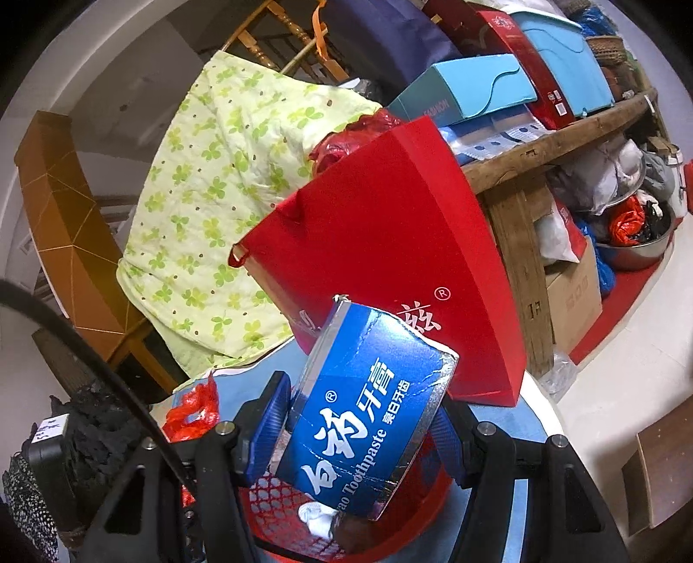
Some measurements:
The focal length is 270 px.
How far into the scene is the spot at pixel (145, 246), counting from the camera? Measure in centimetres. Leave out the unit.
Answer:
102
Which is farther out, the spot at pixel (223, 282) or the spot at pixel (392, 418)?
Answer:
spot at pixel (223, 282)
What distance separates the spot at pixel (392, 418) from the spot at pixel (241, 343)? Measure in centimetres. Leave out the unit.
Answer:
104
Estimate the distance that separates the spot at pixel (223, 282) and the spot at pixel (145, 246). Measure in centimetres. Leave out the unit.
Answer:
51
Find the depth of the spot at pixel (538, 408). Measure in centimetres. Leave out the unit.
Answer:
25
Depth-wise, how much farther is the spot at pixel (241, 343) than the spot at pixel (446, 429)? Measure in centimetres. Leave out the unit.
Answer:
93
